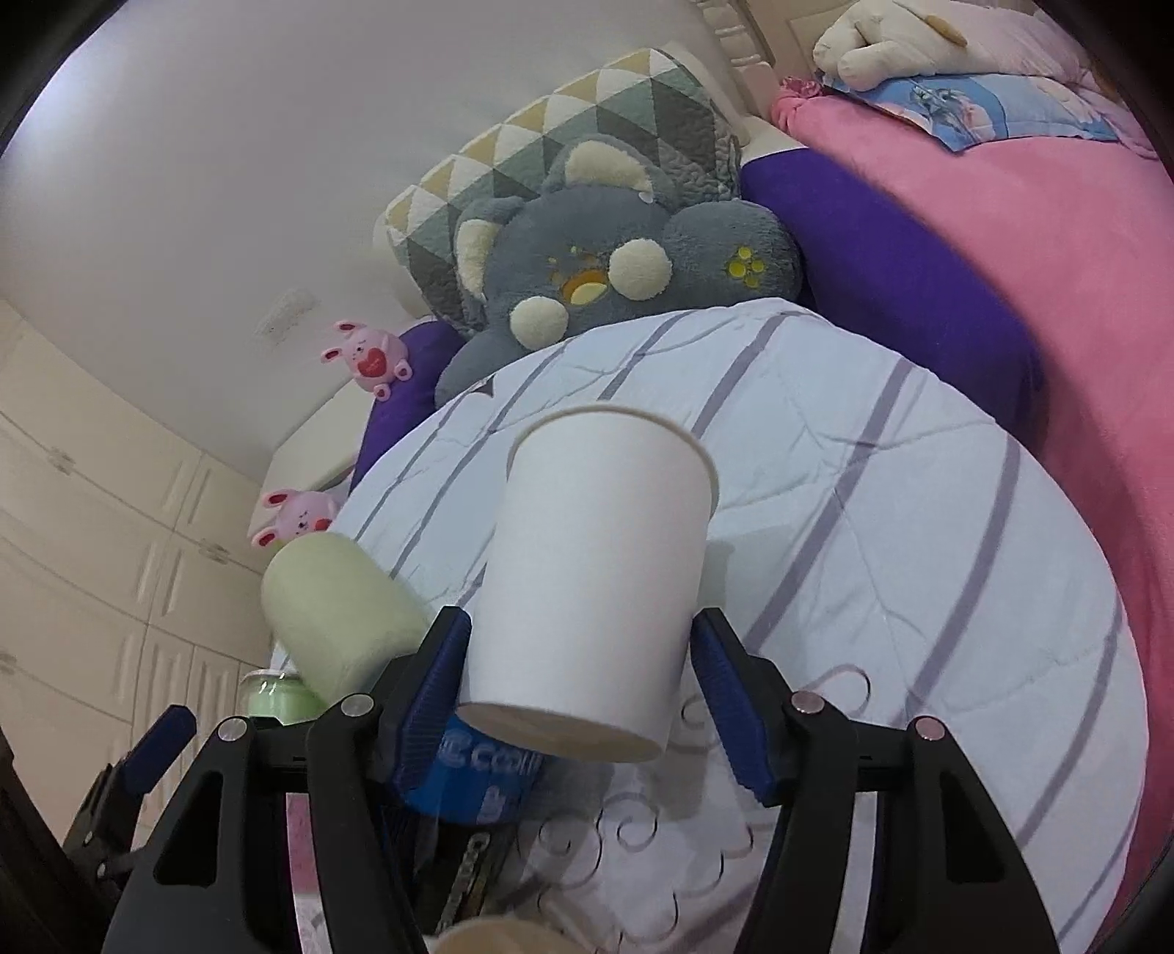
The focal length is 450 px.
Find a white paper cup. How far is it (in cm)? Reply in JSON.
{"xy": [596, 551], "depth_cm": 10.0}
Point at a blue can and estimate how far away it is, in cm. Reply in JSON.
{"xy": [478, 780], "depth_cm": 12.0}
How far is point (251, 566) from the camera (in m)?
1.48
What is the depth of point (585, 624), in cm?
9.2
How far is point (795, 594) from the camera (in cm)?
13.4
